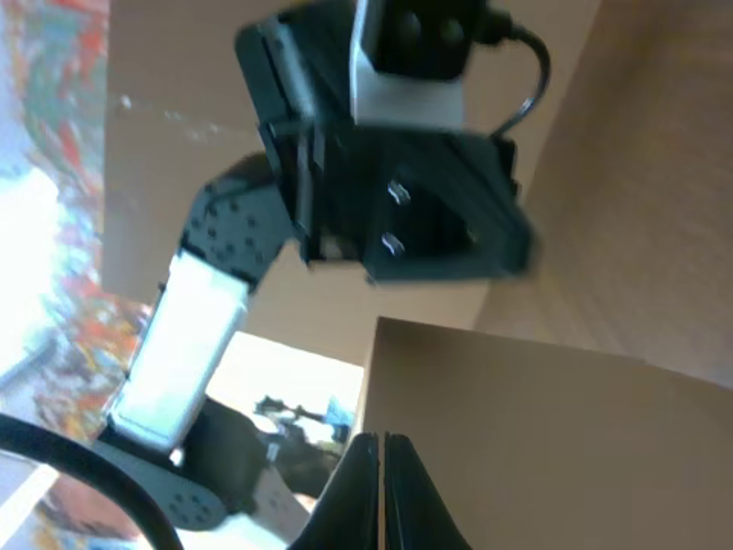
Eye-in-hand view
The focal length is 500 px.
how far away is the spot at (298,211) from the camera in this shot
(Unit: centimeters)
22 cm

Which is nearer to us in this shot, the spot at (129,170) or the spot at (368,42)?
the spot at (368,42)

Roughly how much farther back than the spot at (454,150) is the spot at (37,133)? (Unit: centimeters)
178 cm

i need the depth for the spot at (541,504)
(Unit: centimeters)
12 cm

So is the spot at (698,329) further from the camera than 20 cm, would you say? (yes/no)
yes

